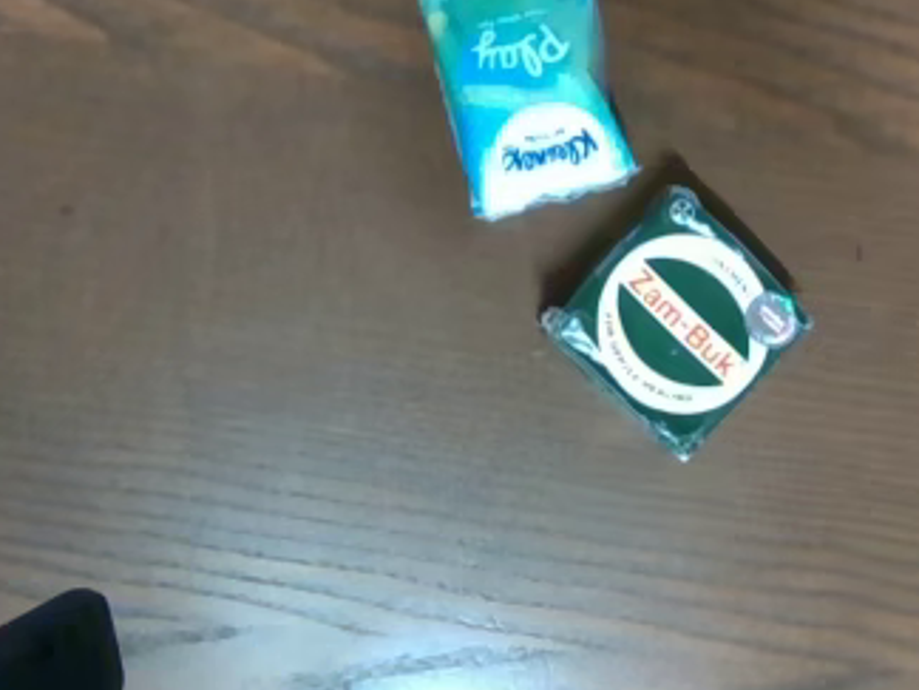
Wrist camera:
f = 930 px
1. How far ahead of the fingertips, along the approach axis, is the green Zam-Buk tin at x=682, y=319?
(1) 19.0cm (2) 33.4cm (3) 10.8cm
(1) 19.0cm
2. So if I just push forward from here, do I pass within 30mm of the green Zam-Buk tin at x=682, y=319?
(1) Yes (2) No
(2) No
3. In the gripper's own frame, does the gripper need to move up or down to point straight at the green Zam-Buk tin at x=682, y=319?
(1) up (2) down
(2) down
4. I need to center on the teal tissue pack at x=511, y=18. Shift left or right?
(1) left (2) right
(1) left
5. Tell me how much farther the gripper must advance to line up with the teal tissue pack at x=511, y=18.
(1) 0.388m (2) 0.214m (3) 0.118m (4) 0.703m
(2) 0.214m
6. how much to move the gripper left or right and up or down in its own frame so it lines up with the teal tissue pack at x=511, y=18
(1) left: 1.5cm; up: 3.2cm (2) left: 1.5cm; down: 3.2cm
(1) left: 1.5cm; up: 3.2cm
